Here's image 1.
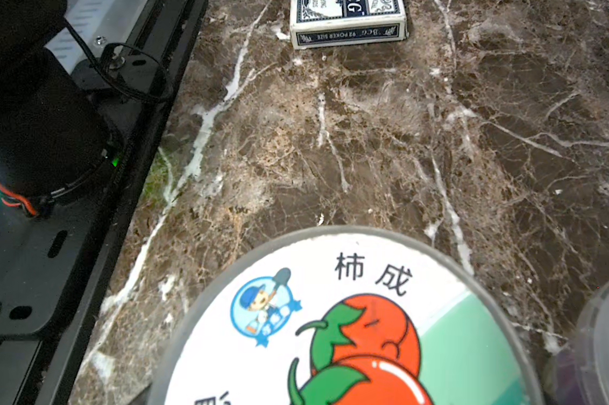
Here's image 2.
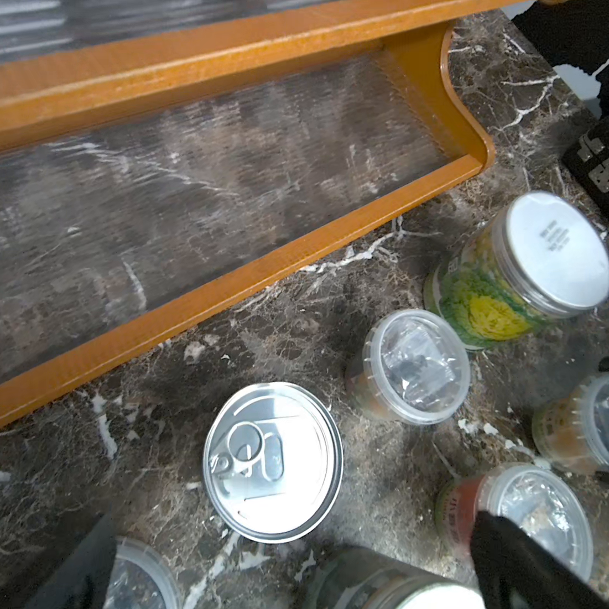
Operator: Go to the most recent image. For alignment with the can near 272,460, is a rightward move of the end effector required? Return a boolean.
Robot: false
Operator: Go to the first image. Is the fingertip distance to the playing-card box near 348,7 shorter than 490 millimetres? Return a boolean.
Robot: true
